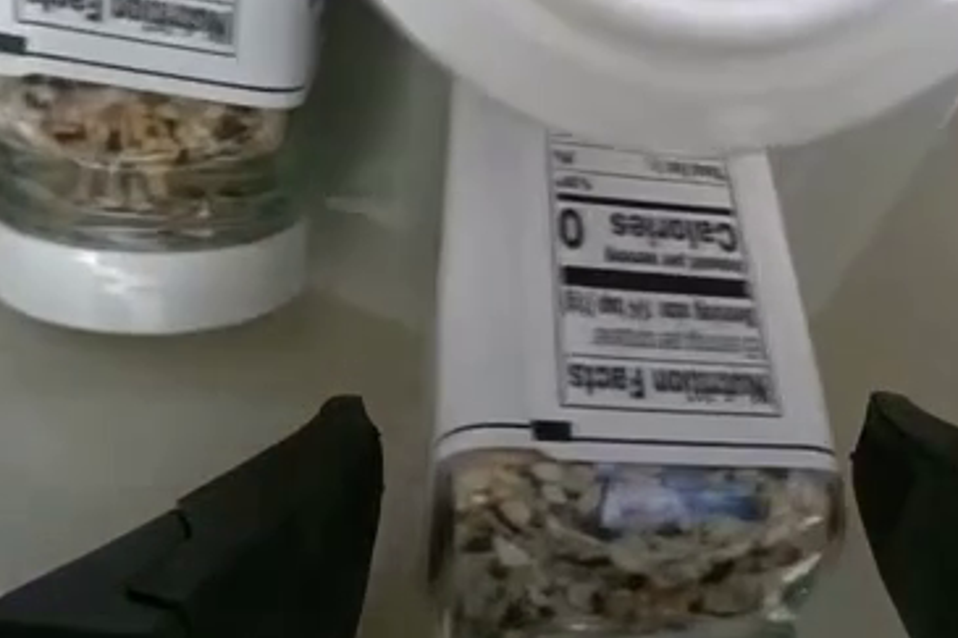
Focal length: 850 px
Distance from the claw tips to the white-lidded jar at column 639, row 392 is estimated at 0.03 m.
